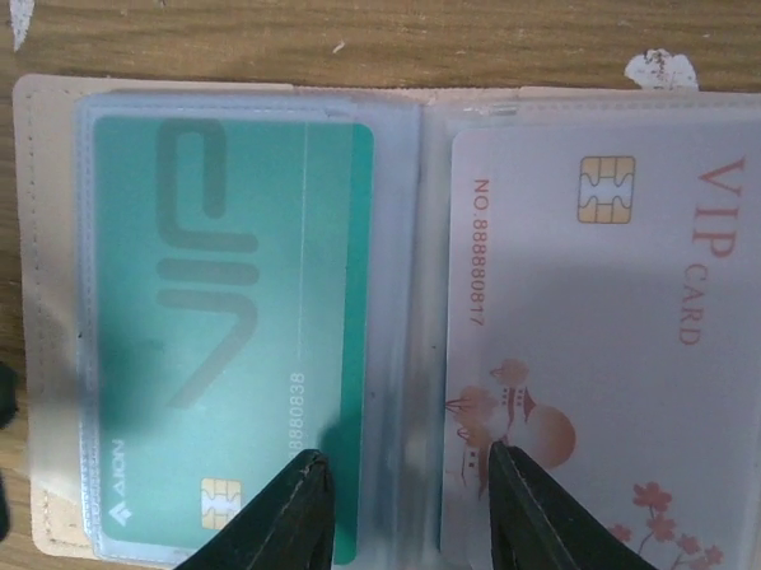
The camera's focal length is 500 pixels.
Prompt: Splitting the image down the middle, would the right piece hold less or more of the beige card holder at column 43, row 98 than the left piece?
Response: Less.

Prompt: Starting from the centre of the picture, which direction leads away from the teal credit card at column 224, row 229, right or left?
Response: Right.

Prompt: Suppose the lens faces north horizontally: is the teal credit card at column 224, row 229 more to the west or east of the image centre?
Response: West.

